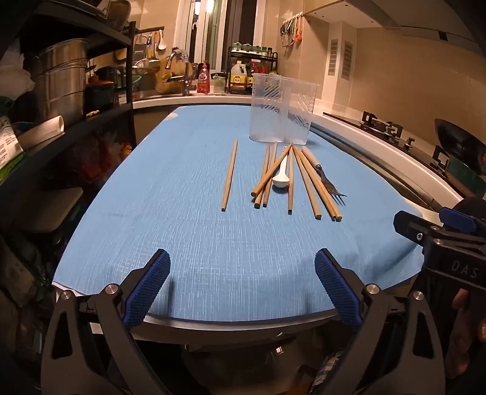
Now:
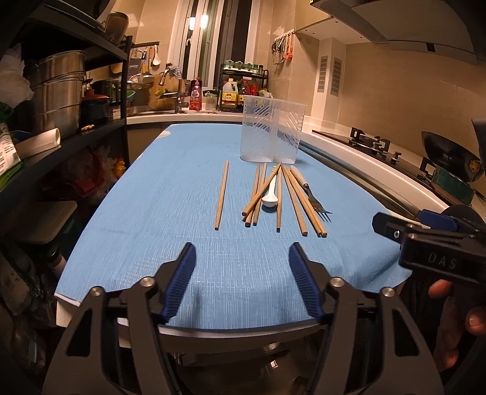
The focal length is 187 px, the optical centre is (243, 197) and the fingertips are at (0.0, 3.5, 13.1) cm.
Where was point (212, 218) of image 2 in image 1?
[219, 199]
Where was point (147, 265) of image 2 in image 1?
[146, 250]
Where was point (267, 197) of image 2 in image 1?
[278, 177]
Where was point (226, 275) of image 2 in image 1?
[232, 261]
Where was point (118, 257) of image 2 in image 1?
[117, 242]
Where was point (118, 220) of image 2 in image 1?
[118, 203]
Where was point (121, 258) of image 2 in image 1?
[119, 243]
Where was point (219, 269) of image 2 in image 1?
[225, 254]
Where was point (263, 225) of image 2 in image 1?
[274, 207]
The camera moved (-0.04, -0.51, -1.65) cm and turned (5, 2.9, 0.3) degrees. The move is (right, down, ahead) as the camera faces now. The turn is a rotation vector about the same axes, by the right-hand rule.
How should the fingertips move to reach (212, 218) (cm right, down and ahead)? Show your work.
Match in image 1: (219, 199)
Lens distortion: small
With the camera's turn undone = (219, 199) rotated by (-5, -2.9, -0.3) degrees = (209, 216)
Disparity in x = 209 - 212 = -3 px, too small to triangulate
Depth by eye ≈ 22.5 cm
Right of the camera = (x - centre x) * depth / focal length = (212 - 243) * 22.5 / 187 = -3.7 cm
Down from the camera = (y - centre y) * depth / focal length = (218 - 197) * 22.5 / 187 = 2.5 cm
From the fingertips = (right, down, depth) - fingertips = (-3.7, 2.5, 22.5) - (0.0, 3.5, 13.1) = (-3.7, -1.0, 9.4) cm
If I closed now, would that point be between the fingertips? no
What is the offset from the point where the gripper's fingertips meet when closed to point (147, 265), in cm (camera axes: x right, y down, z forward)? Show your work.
Match in image 1: (146, 250)
Lens distortion: too large to triangulate
Depth by eye ≈ 14.6 cm
Right of the camera ≈ -8.7 cm
Down from the camera ≈ 6.2 cm
From the fingertips = (right, down, depth) - fingertips = (-8.7, 6.2, 14.6) - (0.0, 3.5, 13.1) = (-8.7, 2.7, 1.5) cm
If I closed now, would that point be between the fingertips? no
